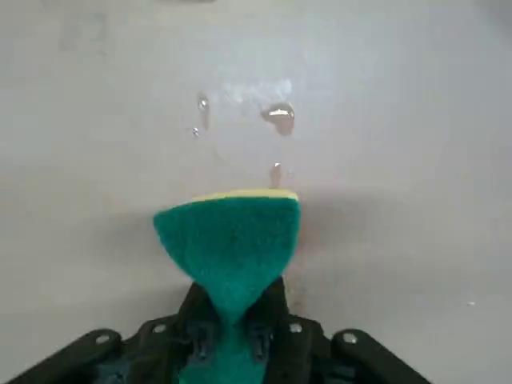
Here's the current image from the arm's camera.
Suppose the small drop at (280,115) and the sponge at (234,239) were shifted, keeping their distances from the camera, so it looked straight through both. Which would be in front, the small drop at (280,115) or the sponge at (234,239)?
The sponge.

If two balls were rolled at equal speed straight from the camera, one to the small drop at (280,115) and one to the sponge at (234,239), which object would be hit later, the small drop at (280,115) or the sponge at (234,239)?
The small drop.

